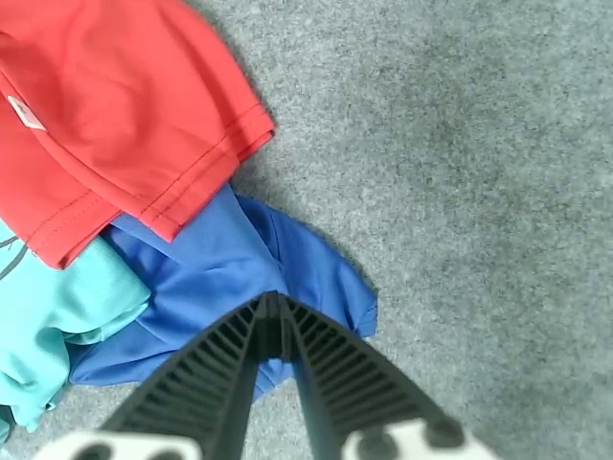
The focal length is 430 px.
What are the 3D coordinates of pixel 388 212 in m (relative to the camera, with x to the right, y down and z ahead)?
(0.051, -0.011, 0.265)

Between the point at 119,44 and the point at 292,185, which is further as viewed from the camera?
the point at 292,185

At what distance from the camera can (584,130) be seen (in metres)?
0.25

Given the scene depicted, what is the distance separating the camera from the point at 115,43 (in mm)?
224

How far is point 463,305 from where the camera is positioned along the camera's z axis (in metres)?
0.26

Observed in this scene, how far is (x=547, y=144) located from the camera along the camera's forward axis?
0.834 feet

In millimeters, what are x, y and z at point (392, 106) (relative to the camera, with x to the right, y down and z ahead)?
(53, -75, 264)

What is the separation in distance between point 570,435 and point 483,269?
0.11 metres

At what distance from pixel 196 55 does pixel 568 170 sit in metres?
0.23

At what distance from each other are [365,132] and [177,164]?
11.5 centimetres

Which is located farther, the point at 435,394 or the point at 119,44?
the point at 435,394

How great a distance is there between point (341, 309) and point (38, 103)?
0.19 metres

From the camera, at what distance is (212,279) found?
0.824 feet

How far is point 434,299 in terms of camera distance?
26.5 cm

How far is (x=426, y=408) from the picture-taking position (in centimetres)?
8.0

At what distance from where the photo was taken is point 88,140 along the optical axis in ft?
0.67
